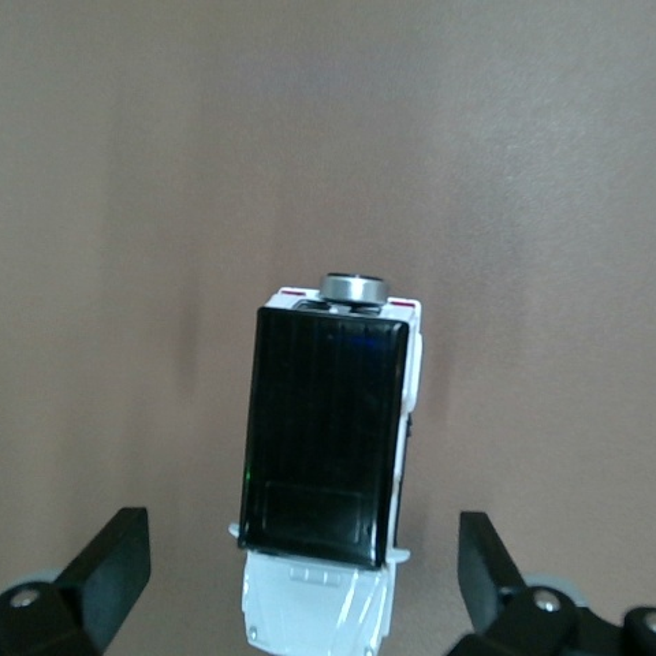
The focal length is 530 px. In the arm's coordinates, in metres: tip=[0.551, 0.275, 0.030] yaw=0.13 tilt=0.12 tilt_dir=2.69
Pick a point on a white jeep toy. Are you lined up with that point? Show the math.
White jeep toy: pixel (323, 465)
Spot straight below the gripper: (308, 522)
Gap right in the picture ≈ 0.009 m
Gap up in the picture ≈ 0.027 m
Picture right, in the arm's axes = (cos(yaw), sin(yaw)) = (cos(0.13), sin(0.13)) = (0.992, 0.130)
Picture up, in the arm's axes = (-sin(yaw), cos(yaw)) = (-0.130, 0.992)
Move = gap right × picture right + gap up × picture up = 0.009 × (0.992, 0.130) + 0.027 × (-0.130, 0.992) = (0.005, 0.028) m
Target = tip + move = (0.551, 0.275) + (0.005, 0.028) = (0.556, 0.303) m
Length of the move = √(0.005² + 0.028²) = 0.028 m
Lined up (within 0.02 m)? 0.028 ≥ 0.02, so no
